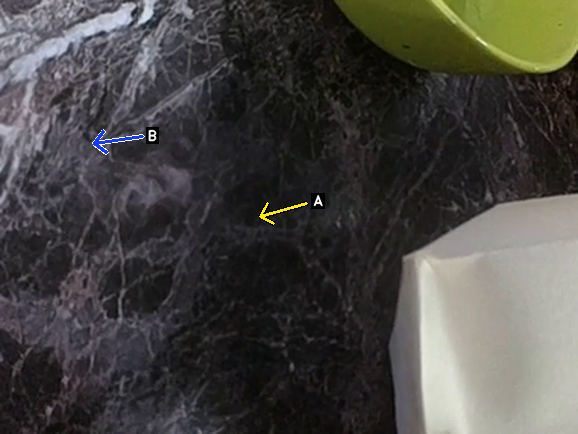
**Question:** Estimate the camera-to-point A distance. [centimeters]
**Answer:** 14.5 cm

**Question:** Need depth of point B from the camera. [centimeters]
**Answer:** 12.4 cm

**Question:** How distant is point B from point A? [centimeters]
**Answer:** 4.9 cm

